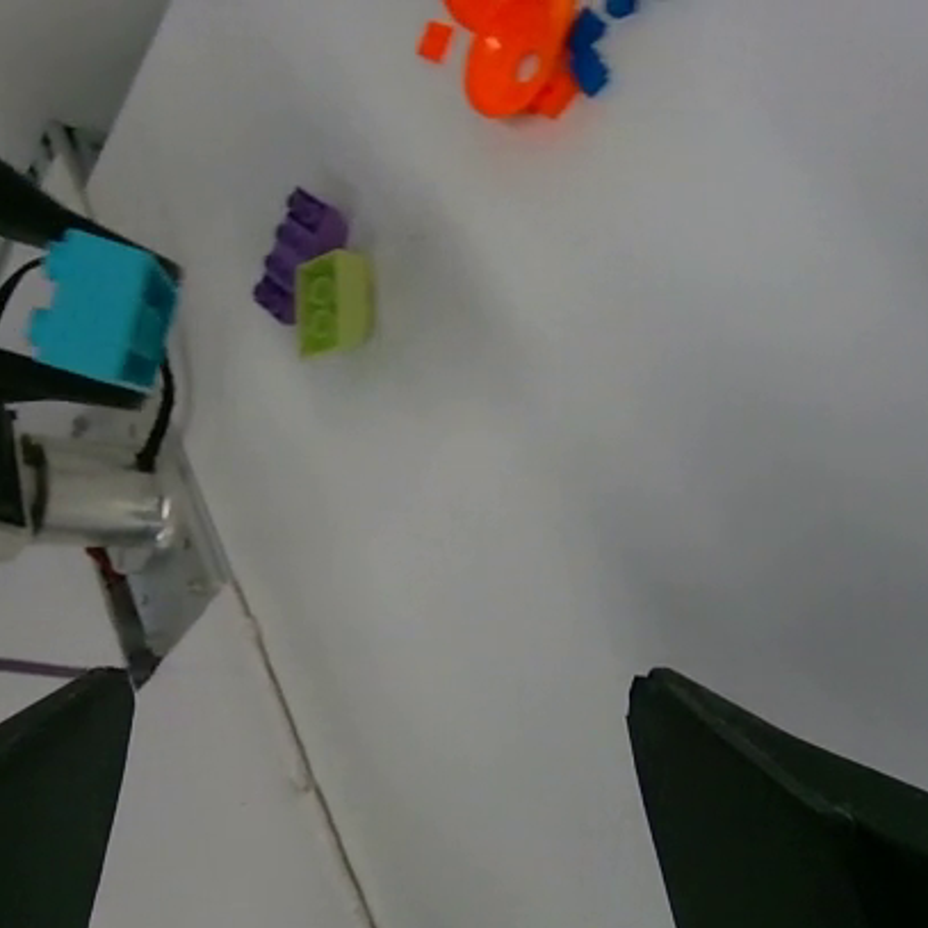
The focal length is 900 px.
Query: If the image were spun a whole turn in its own plane, would the lime green lego seen at (336, 283) lie to the right or left of the teal lego seen at (101, 329)?
Result: Right
Query: If this photo were mirrored left-to-right, would the purple lego seen at (315, 229) appear on the right or left of the teal lego seen at (101, 329)?
Result: Left
